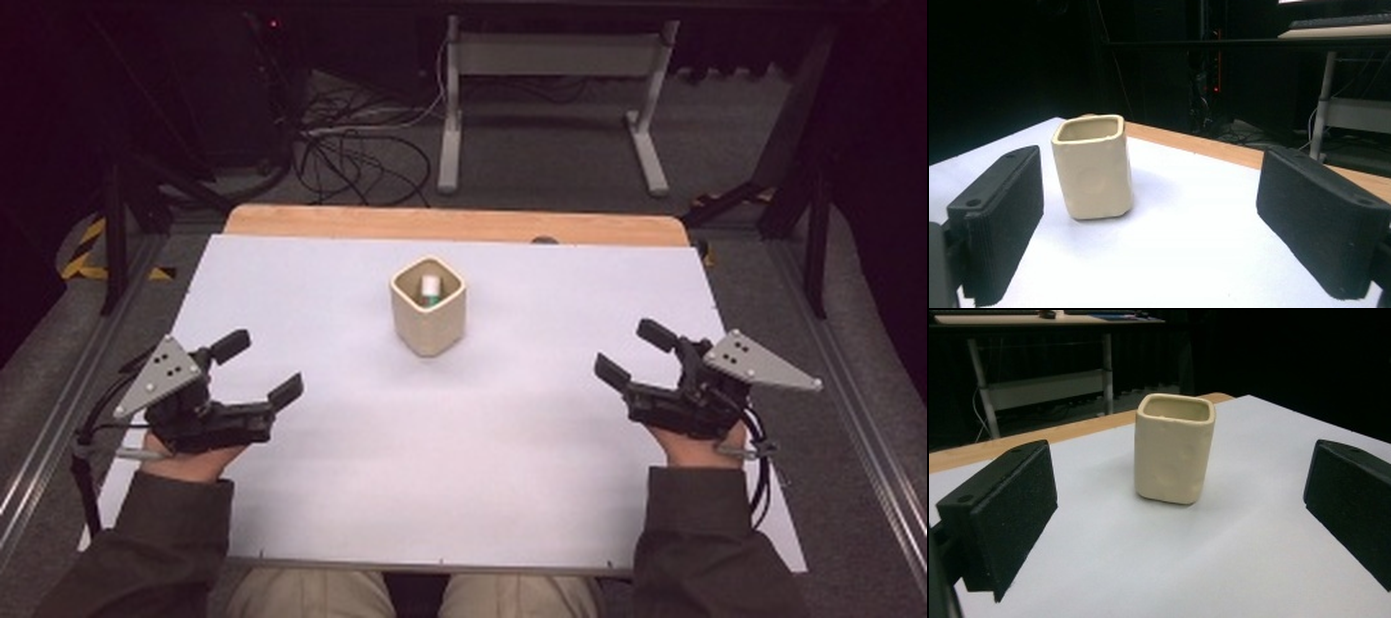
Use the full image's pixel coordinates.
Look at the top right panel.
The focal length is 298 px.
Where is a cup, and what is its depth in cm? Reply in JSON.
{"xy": [1092, 166], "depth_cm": 32.5}
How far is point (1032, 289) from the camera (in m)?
0.28
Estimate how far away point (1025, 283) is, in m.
0.28
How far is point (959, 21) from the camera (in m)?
1.10
